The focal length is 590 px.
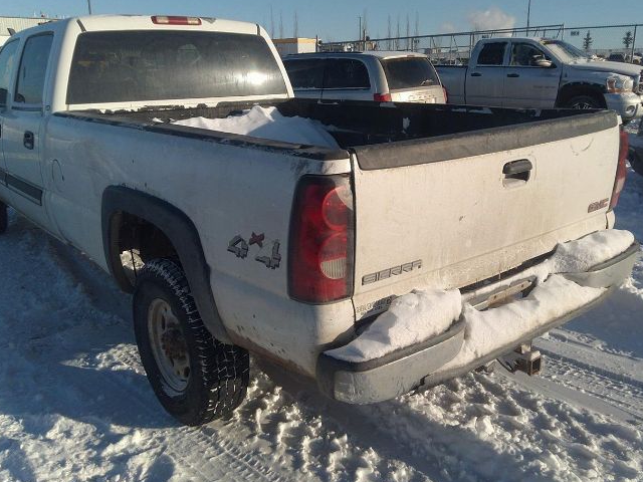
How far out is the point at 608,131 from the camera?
122 inches

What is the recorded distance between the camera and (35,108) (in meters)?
4.15

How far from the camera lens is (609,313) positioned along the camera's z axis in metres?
4.20

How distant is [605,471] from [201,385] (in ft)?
6.11

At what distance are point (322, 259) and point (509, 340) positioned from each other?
1.01 meters

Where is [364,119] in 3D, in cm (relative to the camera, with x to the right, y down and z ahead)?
(33, -92, 444)

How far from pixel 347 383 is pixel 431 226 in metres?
0.71

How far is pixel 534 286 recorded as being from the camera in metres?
2.85

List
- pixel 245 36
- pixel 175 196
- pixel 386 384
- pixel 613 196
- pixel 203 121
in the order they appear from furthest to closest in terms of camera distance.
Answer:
pixel 245 36, pixel 203 121, pixel 613 196, pixel 175 196, pixel 386 384

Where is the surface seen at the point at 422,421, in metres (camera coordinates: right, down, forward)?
(0.51, 0.91, 2.97)

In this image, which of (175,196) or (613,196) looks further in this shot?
(613,196)

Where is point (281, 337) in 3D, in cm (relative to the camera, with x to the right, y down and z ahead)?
(-15, 37, 227)

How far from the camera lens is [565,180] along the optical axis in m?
2.89

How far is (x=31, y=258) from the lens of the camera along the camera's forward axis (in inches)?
220

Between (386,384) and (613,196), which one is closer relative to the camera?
(386,384)

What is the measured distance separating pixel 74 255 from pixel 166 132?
3.40m

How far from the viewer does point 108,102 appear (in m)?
4.16

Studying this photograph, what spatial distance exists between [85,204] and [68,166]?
12.6 inches

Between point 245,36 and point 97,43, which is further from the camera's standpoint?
point 245,36

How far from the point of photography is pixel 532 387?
10.7ft

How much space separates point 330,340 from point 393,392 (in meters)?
0.31

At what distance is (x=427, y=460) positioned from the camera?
2701 millimetres

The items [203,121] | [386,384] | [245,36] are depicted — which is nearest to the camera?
[386,384]
